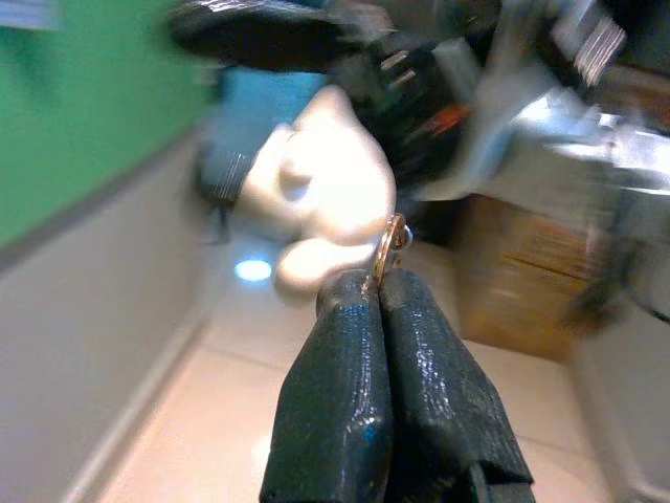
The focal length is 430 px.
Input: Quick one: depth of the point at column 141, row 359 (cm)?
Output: I'd say 83.4 cm.
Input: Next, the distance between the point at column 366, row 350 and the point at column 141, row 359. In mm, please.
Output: About 881 mm, straight-line.
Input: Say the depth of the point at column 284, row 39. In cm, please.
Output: Its depth is about 15.0 cm.
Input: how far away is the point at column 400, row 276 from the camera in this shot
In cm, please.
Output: Close to 8.8 cm.
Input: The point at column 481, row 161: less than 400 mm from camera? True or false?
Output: True
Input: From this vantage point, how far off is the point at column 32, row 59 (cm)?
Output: I'd estimate 36.9 cm.
